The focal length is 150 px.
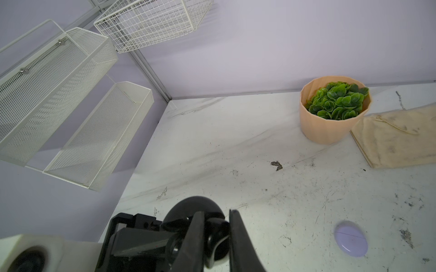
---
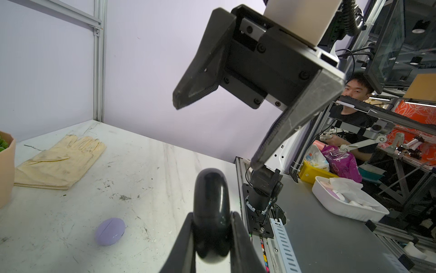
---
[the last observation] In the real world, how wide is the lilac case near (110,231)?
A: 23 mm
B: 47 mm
B
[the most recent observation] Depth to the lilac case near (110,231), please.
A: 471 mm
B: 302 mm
B
